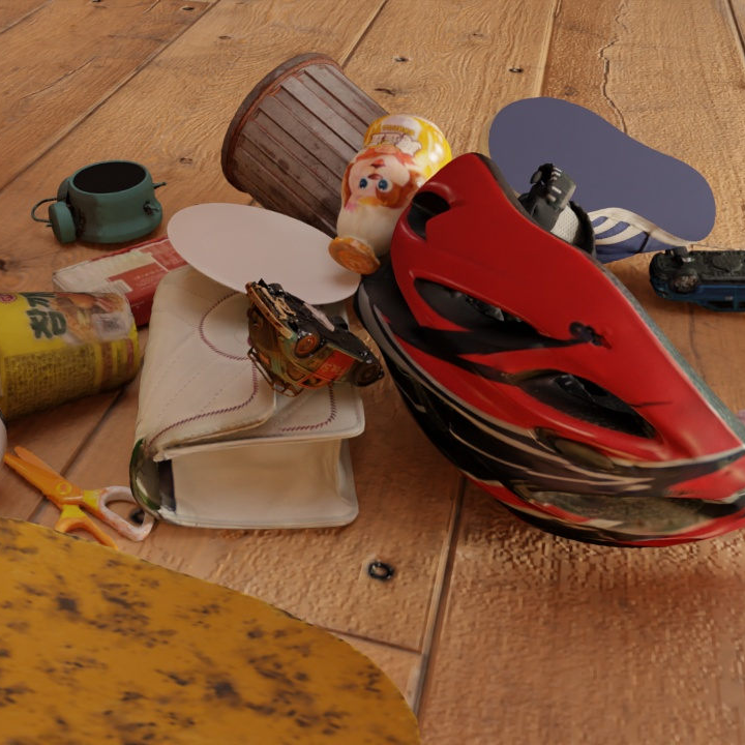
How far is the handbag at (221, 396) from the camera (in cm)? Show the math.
Opposite edges: (193, 268), (195, 528)
Actual size: about 17.1 cm
Apparent size = sqrt((195 - 193)^2 + (528 - 268)^2) = 260 px
Focal length: about 950 px
Distance = focal length * actual size / apparent size = 950 * 17.1 / 260 = 62.5 cm
